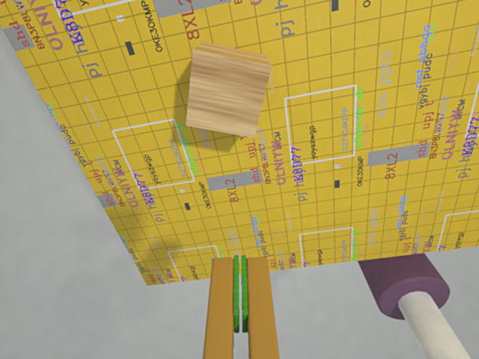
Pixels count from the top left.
the spot at (461,209) lateral side relative to the gripper:
right
the cube offset from gripper (L/R):
left 8 mm
remaining TCP advance to the cube:
112 mm
jaw tip to the spot at (14,28) distance:
258 mm
